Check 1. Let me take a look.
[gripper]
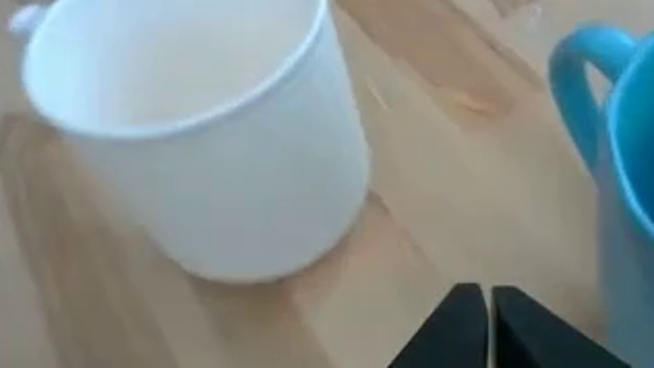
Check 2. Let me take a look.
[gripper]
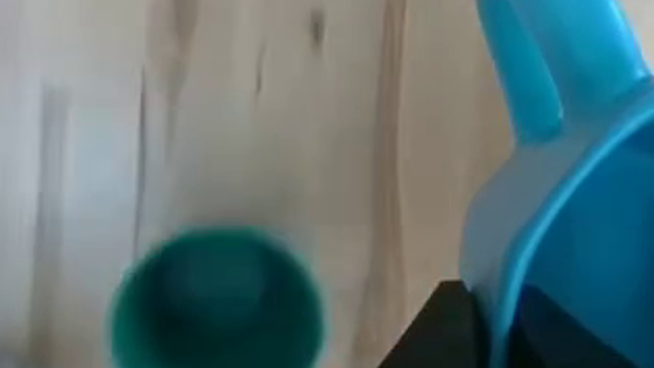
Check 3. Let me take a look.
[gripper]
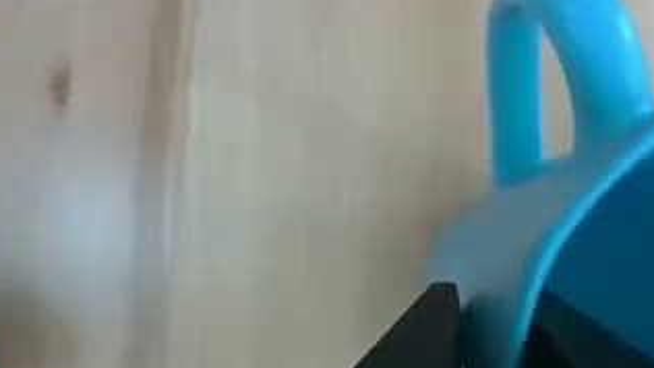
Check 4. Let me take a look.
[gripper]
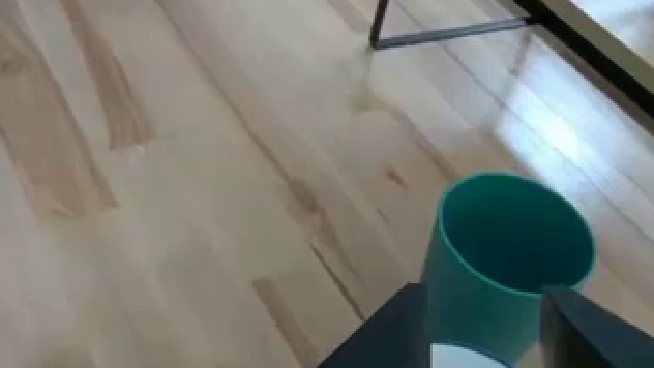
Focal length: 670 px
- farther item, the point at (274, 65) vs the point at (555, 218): The point at (274, 65).
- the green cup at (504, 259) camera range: 14.1 in.
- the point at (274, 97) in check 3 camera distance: 7.3 in.
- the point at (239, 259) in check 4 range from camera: 15.9 in.
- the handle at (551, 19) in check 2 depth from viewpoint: 4.3 in.
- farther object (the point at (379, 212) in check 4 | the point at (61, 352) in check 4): The point at (379, 212) in check 4.
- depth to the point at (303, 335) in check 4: 14.6 in.
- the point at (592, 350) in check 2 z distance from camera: 3.0 in.
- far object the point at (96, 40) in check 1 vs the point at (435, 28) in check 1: The point at (435, 28) in check 1.
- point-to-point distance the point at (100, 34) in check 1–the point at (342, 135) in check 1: 3.1 in.
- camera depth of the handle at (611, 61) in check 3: 3.8 in.
